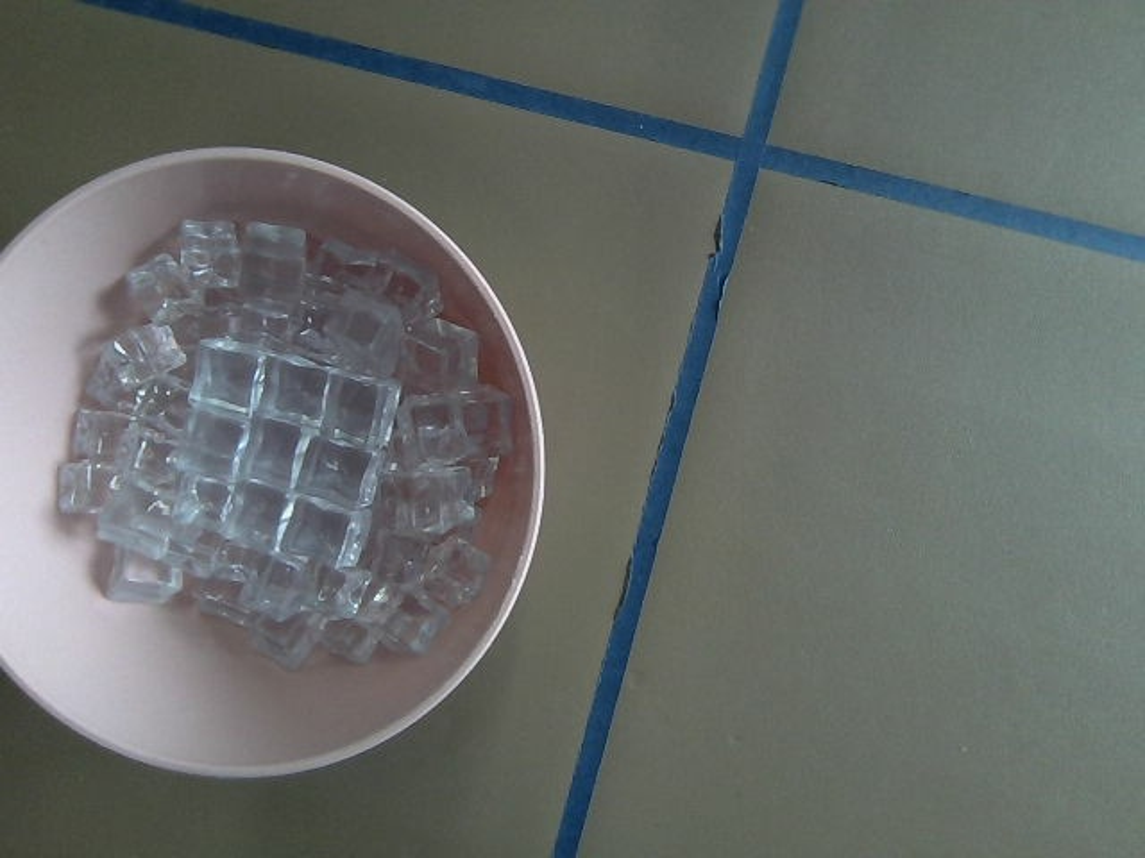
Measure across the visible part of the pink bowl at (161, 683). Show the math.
Actual size ≈ 20.0 cm
Edges: (271, 152), (271, 773)
Apparent size = 773 − 152 = 621 px
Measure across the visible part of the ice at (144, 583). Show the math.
Actual size ≈ 1.7 cm
Edges: (139, 601), (151, 560)
Apparent size = √((151 − 139)² + (601 − 560)²) = 43 px
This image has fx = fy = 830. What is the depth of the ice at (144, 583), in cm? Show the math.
Distance = focal length × actual size ÷ apparent size = 830 × 1.7 ÷ 43 = 32.8 cm
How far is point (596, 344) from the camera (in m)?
0.351
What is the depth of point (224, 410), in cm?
30.6
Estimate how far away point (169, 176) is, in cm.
26.9
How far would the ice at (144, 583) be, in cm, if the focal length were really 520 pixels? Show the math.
Distance = focal length × actual size ÷ apparent size = 520 × 1.7 ÷ 43 = 20.6 cm
